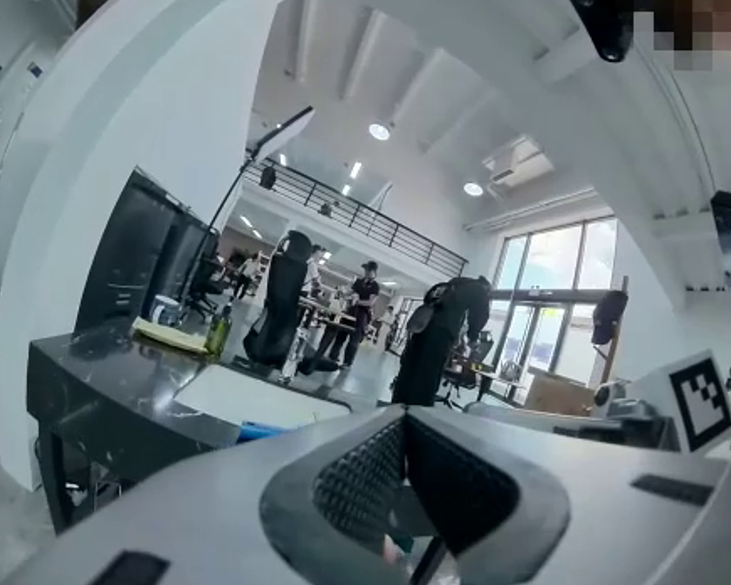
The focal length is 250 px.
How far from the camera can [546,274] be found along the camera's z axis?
5.142 m

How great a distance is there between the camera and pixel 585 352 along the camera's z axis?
3.692 m

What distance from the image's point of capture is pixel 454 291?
1.867 metres

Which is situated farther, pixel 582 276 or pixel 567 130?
pixel 582 276

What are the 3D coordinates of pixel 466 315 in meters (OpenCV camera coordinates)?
(0.773, 0.182, 1.852)

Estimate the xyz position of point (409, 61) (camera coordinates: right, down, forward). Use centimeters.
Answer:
(84.2, -544.0, 459.6)

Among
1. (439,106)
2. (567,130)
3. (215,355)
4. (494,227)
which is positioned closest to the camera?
(215,355)

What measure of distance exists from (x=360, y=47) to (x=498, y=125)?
387.6cm

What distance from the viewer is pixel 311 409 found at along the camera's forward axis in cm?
70.1

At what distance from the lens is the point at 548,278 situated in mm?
5057

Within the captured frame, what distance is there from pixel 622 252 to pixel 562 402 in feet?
9.823

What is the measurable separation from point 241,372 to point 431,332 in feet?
4.716

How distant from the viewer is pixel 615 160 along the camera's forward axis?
1207 mm

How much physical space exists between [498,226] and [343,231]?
4.586 m

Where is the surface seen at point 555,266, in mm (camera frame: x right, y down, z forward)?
(4456, -588, 4962)

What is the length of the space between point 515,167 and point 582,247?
237.1 centimetres

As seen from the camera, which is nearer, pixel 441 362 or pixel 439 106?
pixel 441 362

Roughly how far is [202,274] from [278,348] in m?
2.514

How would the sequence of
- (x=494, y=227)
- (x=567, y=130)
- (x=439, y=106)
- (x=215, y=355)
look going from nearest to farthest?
(x=215, y=355) → (x=567, y=130) → (x=439, y=106) → (x=494, y=227)

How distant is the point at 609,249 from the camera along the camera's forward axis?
3.700 metres

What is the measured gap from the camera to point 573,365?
3.835 m

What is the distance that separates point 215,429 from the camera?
41.4 centimetres

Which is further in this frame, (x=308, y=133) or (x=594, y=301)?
(x=308, y=133)
